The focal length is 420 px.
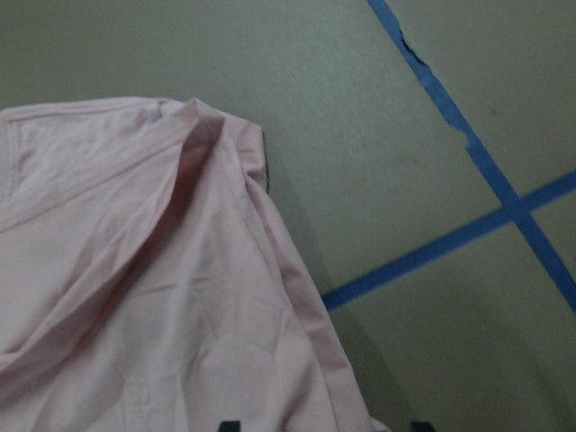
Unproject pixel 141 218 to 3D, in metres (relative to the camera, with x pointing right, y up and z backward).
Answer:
(-0.095, -0.002, -0.267)

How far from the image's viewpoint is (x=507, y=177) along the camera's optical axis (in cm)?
23.8

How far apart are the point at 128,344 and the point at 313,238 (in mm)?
130

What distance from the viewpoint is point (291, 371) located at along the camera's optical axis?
0.731 ft

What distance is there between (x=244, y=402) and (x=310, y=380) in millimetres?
40

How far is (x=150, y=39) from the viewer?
0.312 m

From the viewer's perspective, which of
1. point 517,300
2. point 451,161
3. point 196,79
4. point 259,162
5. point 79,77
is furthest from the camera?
point 79,77

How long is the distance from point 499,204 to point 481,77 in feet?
0.265

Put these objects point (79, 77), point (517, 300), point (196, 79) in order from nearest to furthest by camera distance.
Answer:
point (517, 300) < point (196, 79) < point (79, 77)

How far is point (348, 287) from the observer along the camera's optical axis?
0.786ft

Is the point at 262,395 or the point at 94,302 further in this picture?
the point at 94,302

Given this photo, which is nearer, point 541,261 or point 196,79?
point 541,261

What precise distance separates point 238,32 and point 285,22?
3.4 cm

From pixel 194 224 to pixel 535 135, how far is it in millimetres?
209

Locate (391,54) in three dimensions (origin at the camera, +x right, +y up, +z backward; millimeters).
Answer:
(67, 104, -271)

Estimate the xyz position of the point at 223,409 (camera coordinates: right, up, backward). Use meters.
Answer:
(-0.036, -0.107, -0.230)

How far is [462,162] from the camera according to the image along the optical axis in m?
0.245

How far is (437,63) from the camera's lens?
263 mm

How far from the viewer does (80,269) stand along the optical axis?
0.275 metres

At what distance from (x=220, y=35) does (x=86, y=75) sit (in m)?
0.107

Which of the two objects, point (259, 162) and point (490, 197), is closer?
point (490, 197)

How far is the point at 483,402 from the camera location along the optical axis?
8.38 inches

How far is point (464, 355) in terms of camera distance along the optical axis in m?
0.220
